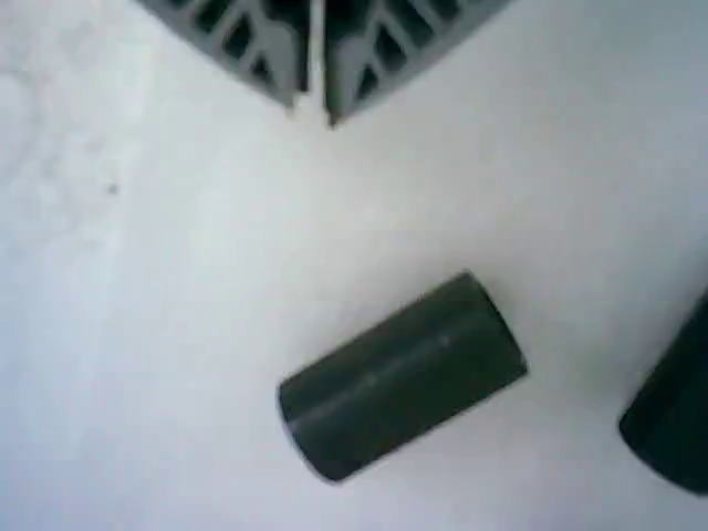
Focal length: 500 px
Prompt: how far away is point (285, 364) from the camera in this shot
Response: 174 millimeters

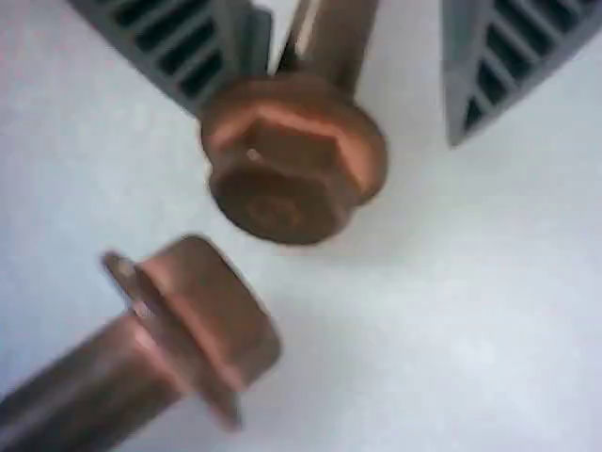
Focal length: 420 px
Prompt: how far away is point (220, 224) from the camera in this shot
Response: 131 millimeters

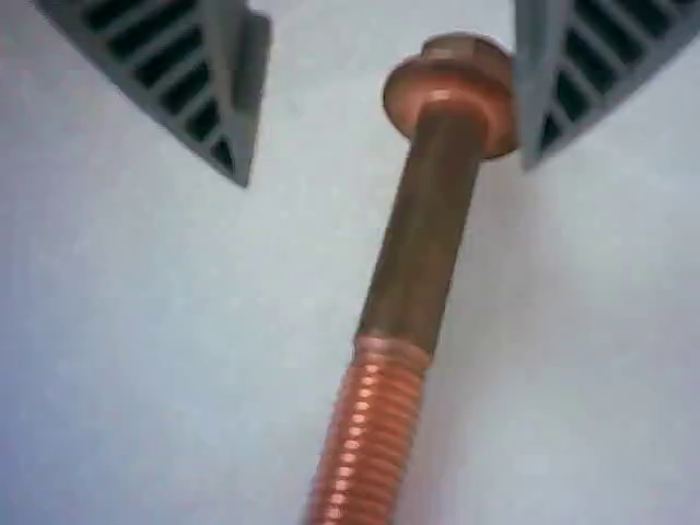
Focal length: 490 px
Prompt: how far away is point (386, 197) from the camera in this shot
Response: 159 millimeters

